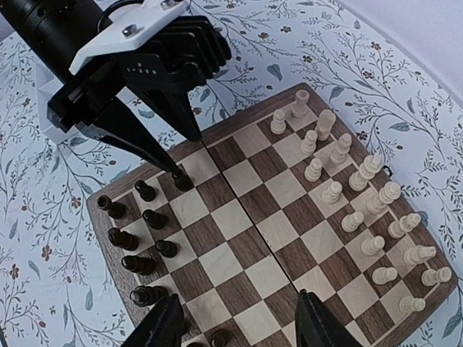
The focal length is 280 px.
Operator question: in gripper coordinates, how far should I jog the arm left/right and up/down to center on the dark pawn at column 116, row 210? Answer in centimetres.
Aligning the claw with the dark pawn at column 116, row 210 in the tool frame takes 11.4 centimetres left and 6.1 centimetres down.
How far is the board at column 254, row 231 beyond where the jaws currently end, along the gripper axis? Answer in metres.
About 0.133 metres along the axis.
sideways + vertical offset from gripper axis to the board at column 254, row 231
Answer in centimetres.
The alignment correction needed for the board at column 254, row 231 in the tool frame is 1.8 centimetres right and 7.1 centimetres down.
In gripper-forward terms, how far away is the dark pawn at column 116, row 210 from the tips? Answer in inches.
5.8 inches in the pointing direction.
